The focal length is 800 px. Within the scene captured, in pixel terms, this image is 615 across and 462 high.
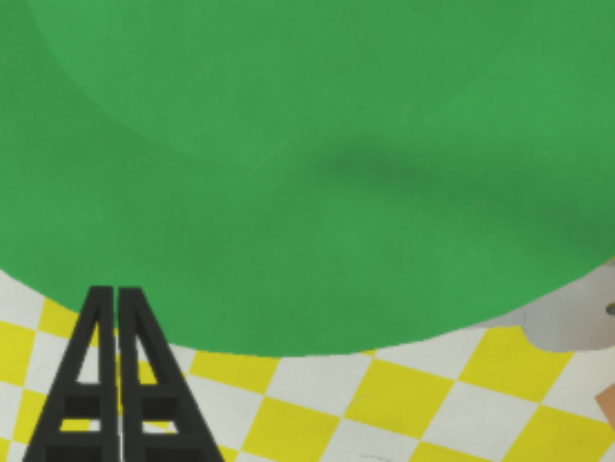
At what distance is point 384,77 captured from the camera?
0.194 metres

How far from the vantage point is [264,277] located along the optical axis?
0.670 ft

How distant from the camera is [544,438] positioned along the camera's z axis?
25.3cm

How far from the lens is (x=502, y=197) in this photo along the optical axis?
20.0 cm

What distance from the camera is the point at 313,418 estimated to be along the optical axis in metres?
0.246
